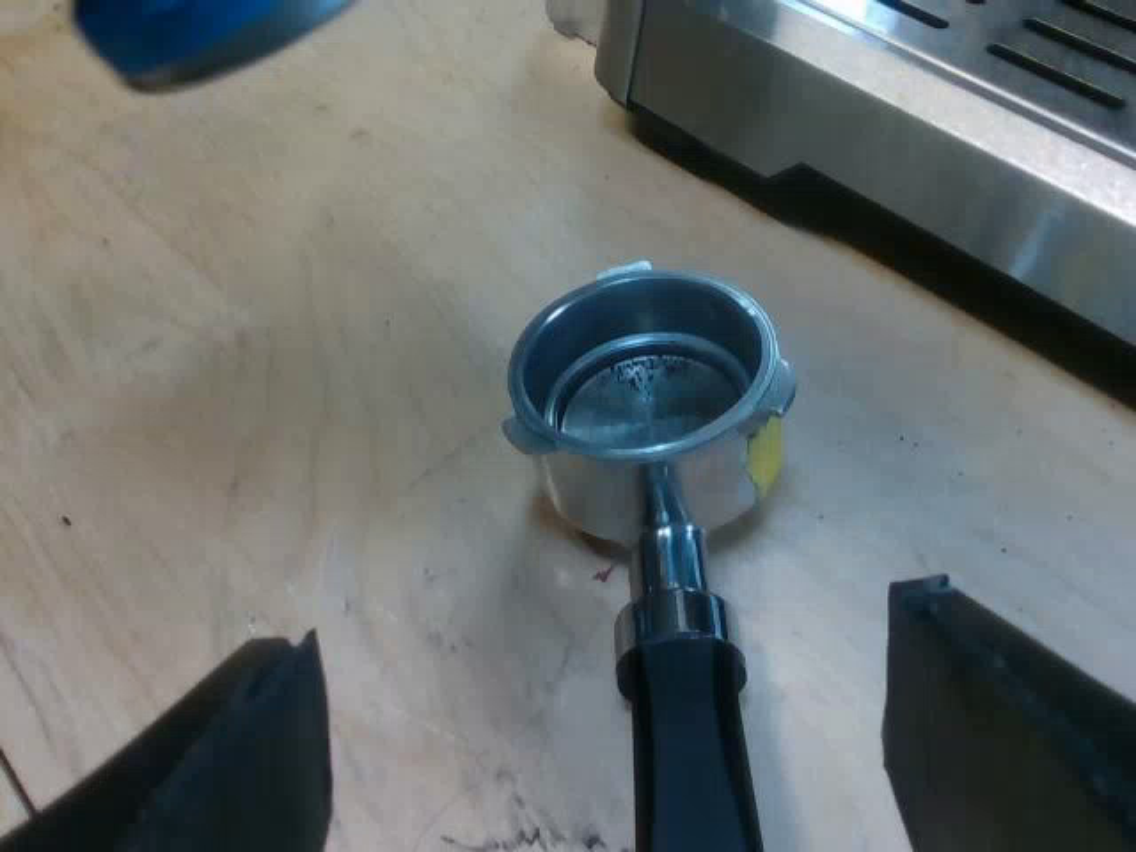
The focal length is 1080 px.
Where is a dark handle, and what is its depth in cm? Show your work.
Pixel: (696, 806)
Endpoints: (634, 753), (744, 742)
Apparent span = √((744 − 634)² + (753 − 742)²) = 111 px
Real span ≈ 2.0 cm
Distance from the camera = focal length × real span / apparent span = 1080 × 2.0 / 111 = 19.5 cm
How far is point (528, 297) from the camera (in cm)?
30.7
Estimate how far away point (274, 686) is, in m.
0.099
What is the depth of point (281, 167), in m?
0.351
